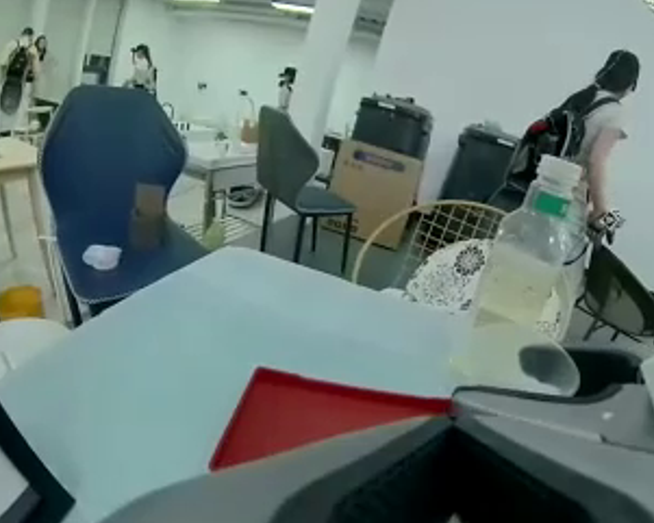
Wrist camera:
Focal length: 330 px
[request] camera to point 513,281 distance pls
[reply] 26.1 cm
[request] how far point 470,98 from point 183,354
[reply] 294.1 cm
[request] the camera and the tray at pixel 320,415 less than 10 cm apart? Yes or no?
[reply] no
